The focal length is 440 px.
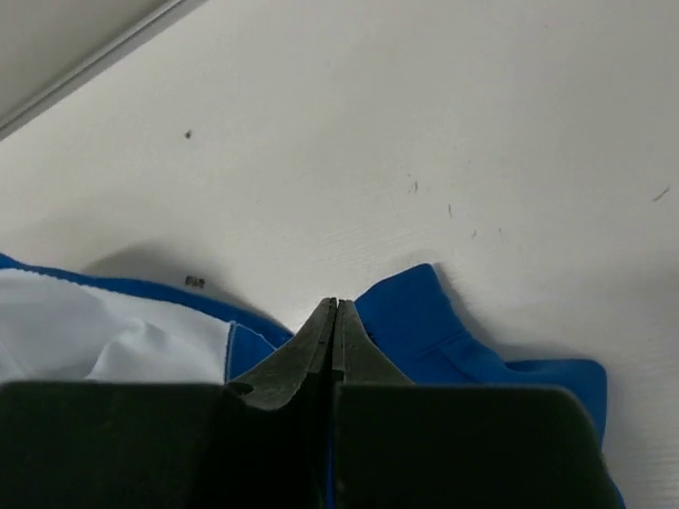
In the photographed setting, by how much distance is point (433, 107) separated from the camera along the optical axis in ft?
1.205

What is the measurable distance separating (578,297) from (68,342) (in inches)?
18.78

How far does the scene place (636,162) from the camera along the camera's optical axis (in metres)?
0.298

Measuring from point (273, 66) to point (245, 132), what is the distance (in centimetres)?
7.2

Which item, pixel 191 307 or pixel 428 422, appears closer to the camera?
pixel 428 422

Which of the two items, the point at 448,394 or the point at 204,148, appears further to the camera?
the point at 204,148

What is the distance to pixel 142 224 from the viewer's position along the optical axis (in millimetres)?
517

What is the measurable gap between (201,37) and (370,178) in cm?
27.8

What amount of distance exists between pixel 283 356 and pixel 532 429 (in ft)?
0.226

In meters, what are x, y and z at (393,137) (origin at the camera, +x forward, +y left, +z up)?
(0.382, -0.048, 0.103)

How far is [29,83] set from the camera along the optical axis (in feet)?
2.009

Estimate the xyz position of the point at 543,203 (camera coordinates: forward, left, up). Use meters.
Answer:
(0.324, -0.155, 0.039)

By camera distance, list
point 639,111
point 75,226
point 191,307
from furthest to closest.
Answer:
point 75,226
point 191,307
point 639,111

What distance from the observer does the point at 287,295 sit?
0.420m

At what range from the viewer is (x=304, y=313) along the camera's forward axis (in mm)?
411

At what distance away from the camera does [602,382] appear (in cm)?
28.6

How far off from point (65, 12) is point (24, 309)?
1.149 feet

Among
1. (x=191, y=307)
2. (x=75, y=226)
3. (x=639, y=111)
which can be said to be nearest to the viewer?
(x=639, y=111)

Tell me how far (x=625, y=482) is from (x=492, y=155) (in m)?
0.253

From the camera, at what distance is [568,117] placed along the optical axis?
31.9cm

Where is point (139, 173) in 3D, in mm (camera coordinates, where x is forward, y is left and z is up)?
(524, 239, 97)

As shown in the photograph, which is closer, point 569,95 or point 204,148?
point 569,95

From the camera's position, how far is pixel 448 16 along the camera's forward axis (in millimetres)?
367
